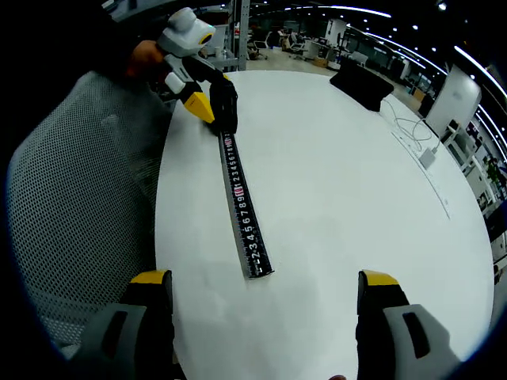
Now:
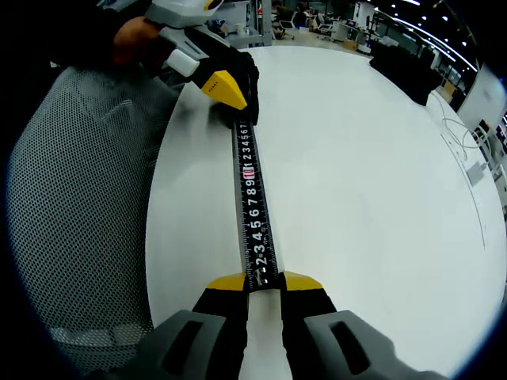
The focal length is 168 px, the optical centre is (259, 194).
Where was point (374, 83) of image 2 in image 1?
[333, 99]
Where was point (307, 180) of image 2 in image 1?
[273, 169]
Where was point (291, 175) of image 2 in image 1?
[262, 166]
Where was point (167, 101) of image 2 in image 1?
[164, 117]
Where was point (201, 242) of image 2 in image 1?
[201, 212]
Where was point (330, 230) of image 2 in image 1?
[291, 199]
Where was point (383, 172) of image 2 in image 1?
[332, 162]
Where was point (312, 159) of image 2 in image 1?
[276, 156]
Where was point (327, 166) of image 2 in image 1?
[287, 160]
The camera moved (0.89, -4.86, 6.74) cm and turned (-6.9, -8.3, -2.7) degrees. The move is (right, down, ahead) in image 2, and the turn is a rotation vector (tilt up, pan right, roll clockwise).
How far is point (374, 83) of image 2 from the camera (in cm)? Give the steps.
In image 1: (333, 99)
Lens distortion: too large to triangulate
Depth ~ 27.3 cm
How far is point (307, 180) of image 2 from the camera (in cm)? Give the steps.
In image 1: (273, 169)
Lens distortion: small
Without the rotation = (273, 169) rotated by (6.9, 8.3, 2.7) degrees = (300, 148)
Shift in y = 148 - 180 = -32 px
Pixels from centre = 148 - 194 = -46 px
Depth = (focal length * move down - pixels from centre * move ahead) / shift = (168 * (-4.86) - (-46) * 6.74) / (-32) = (-816.48 - (-310.04)) / (-32) = -506.44 / (-32) = 15.8 cm
